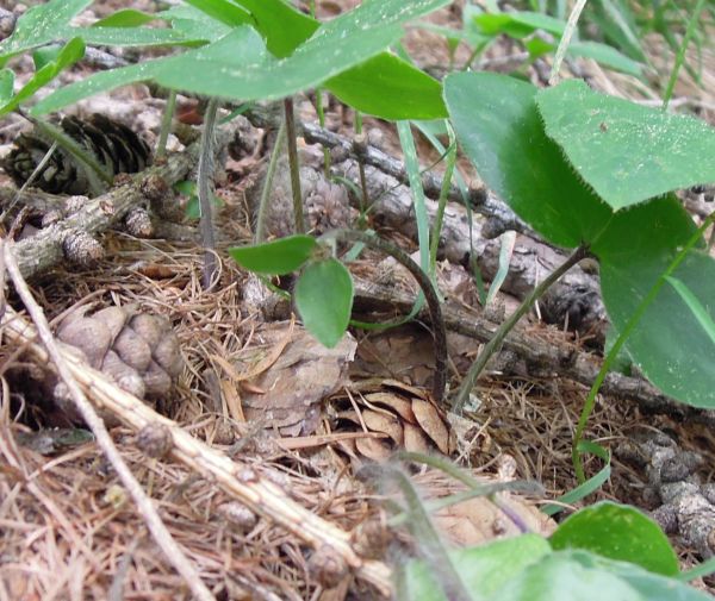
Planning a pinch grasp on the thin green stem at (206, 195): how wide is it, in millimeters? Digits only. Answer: 3
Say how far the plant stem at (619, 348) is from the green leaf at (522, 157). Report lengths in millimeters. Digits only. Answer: 46
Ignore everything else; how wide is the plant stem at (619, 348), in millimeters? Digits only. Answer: 2
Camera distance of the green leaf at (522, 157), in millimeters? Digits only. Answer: 234
